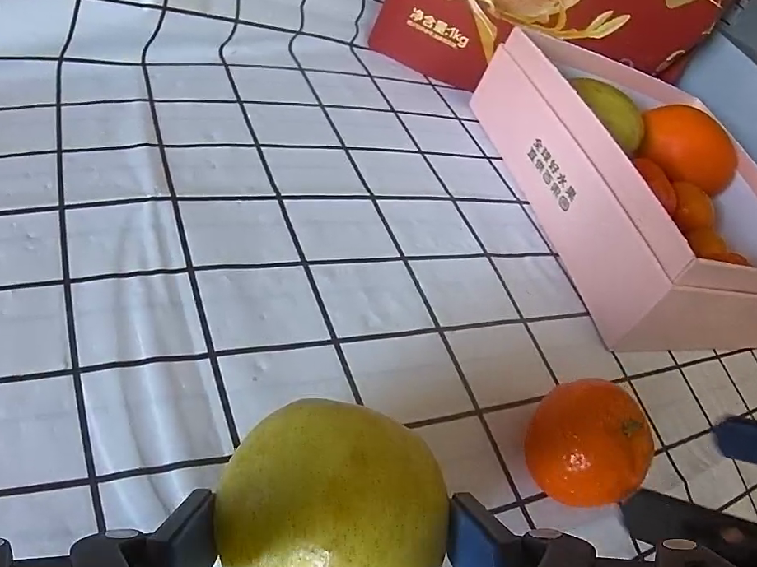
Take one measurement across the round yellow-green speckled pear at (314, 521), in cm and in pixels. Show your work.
Physical size ≈ 5.2 cm
Opposite edges: (217, 493), (442, 558)
Size in the image = sqrt((442 - 217)^2 + (558 - 493)^2) = 234 px
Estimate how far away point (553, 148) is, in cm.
30.2
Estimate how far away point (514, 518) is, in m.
0.209
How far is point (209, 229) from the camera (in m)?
0.244
